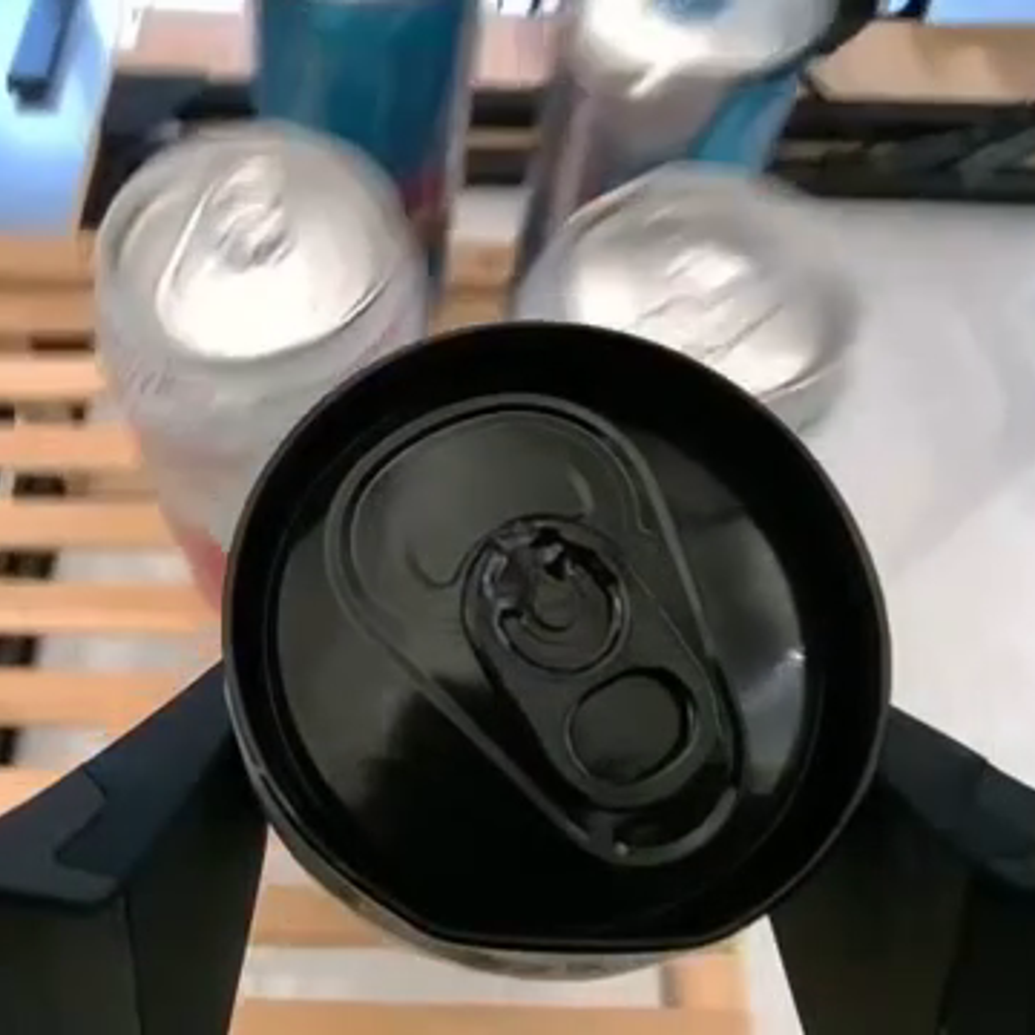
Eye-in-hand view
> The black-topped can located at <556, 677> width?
about 54 millimetres
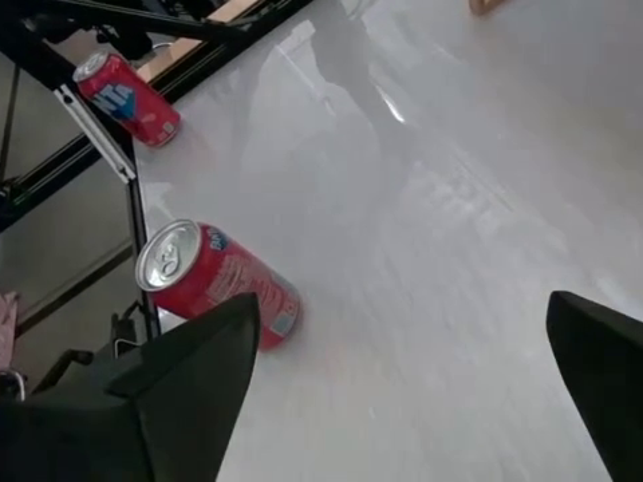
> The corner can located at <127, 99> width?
about 63 millimetres
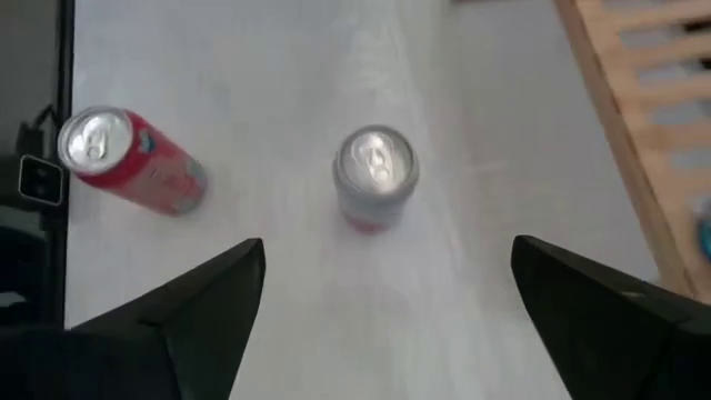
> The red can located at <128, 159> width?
about 64 millimetres
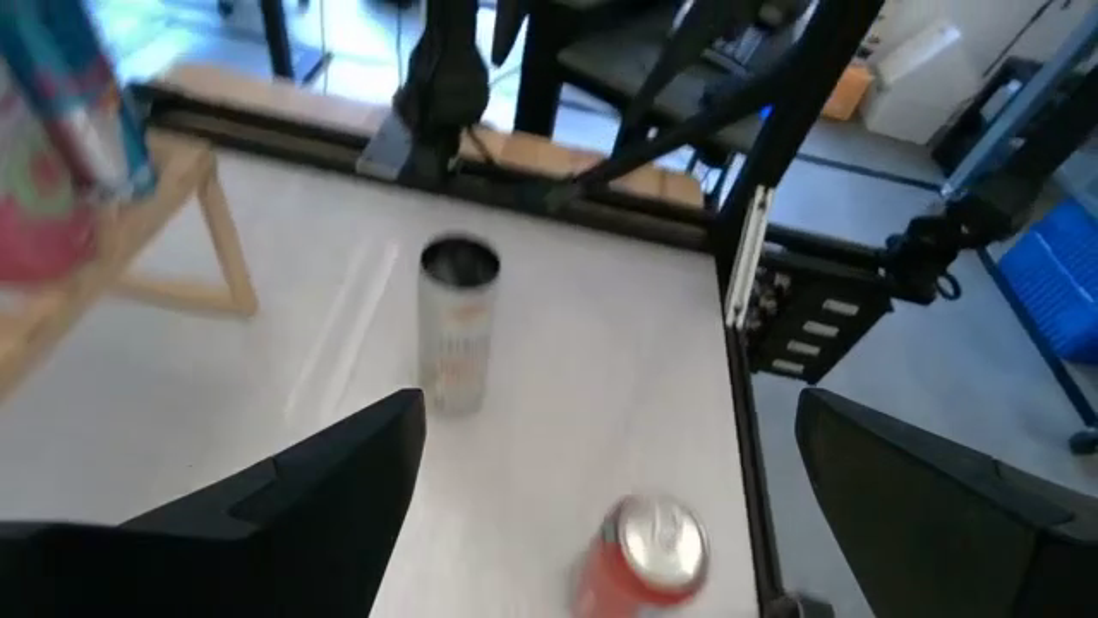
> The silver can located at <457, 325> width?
about 52 millimetres
